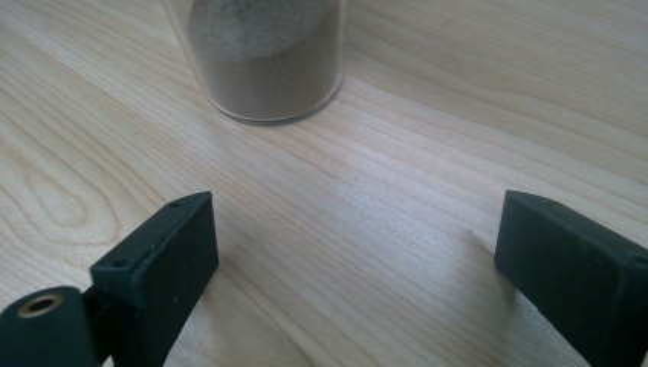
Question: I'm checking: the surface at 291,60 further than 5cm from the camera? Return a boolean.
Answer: True

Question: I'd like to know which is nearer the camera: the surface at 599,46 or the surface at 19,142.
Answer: surface at 19,142

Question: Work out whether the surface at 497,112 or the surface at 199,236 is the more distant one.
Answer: surface at 497,112

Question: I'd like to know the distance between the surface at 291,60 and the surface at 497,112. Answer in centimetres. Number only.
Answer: 7.9

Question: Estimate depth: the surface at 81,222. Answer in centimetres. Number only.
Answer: 10.3

